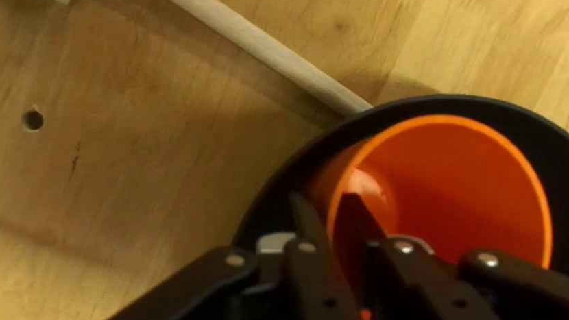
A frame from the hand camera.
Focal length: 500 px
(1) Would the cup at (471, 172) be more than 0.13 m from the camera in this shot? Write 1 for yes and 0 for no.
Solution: 1
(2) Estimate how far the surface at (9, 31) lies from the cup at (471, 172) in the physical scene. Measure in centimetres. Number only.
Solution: 20.5
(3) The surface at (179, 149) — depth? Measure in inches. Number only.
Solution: 9.3
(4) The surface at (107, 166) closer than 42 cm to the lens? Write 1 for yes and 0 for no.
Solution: 1
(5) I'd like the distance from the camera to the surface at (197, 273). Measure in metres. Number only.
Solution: 0.113
